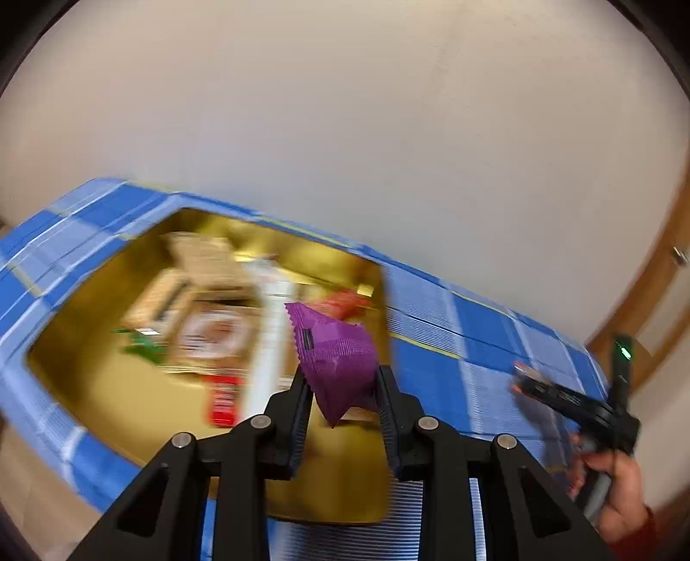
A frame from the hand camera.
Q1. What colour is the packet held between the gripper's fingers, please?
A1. The packet is purple.

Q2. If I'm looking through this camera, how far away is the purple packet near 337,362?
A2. 0.105 meters

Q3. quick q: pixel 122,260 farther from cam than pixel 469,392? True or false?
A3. false

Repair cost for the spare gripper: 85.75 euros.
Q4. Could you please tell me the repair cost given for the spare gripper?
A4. 85.75 euros

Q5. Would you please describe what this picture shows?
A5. A black gripper holds a small purple packet over an open gold-coloured box of assorted packets on a blue and white checked cloth, while a hand holds another black device at the right.

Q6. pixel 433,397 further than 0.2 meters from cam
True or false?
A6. true

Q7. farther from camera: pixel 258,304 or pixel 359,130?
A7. pixel 359,130

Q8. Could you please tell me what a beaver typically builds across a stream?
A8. A beaver typically builds a dam.

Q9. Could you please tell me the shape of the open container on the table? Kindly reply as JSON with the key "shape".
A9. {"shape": "rectangular"}

